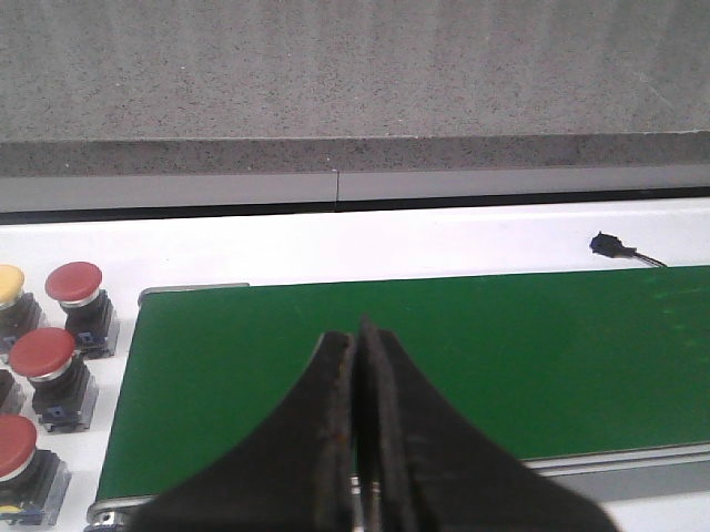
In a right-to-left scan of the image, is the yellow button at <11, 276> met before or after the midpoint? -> after
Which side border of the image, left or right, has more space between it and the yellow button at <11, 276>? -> right
